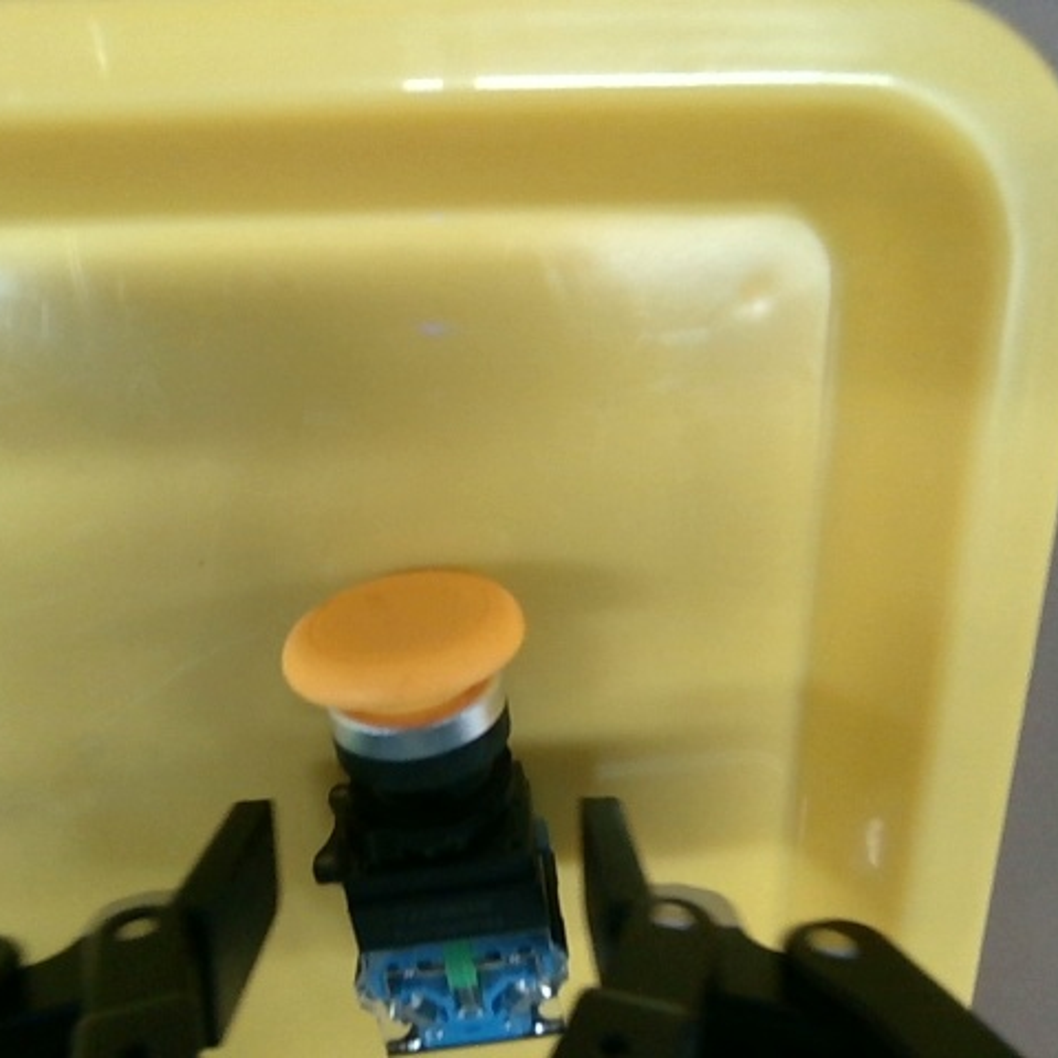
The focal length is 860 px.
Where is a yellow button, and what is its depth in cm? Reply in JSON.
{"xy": [397, 651], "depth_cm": 13.4}
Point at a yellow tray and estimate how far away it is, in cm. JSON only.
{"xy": [192, 318], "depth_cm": 14.0}
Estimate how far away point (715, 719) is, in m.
0.161
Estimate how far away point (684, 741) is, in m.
0.163
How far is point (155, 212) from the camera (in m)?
0.133
